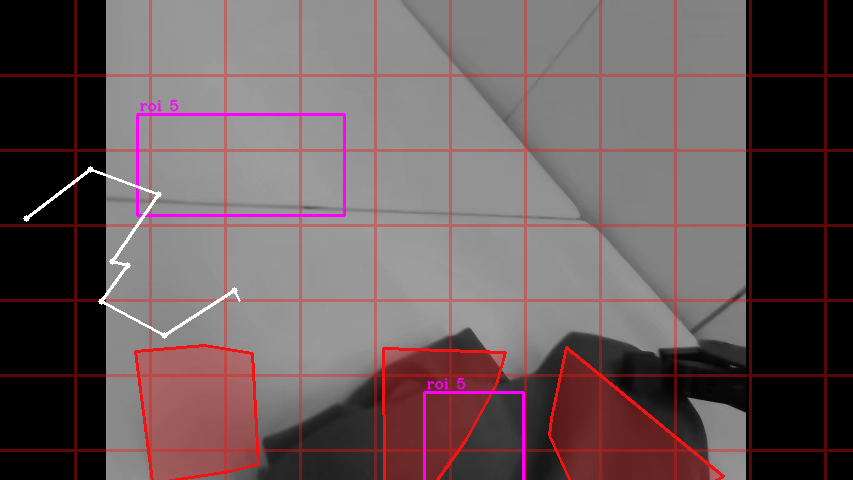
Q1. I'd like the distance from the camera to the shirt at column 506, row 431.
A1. approx. 31.6 centimetres

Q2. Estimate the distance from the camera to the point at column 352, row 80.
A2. approx. 65.1 centimetres

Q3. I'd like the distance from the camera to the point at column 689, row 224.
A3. approx. 73.4 centimetres

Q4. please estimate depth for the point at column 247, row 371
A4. approx. 30.3 centimetres

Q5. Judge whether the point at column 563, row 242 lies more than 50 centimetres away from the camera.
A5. yes

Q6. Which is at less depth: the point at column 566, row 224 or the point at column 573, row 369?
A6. the point at column 573, row 369

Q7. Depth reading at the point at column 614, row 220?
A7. approx. 79.2 centimetres

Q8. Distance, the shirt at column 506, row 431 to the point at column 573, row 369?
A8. approx. 8.8 centimetres

